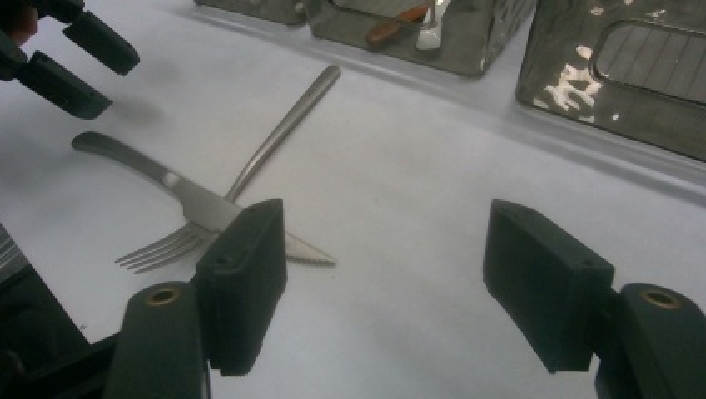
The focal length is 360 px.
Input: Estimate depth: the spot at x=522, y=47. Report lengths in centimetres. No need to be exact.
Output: 25 centimetres
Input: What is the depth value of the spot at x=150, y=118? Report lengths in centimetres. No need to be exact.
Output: 28 centimetres
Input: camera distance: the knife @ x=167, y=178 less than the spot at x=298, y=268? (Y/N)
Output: N
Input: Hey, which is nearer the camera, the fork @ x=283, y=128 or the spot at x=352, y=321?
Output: the spot at x=352, y=321
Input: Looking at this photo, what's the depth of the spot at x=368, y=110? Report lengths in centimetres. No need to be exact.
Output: 24 centimetres
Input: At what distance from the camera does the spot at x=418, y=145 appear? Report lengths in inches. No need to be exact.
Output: 9 inches
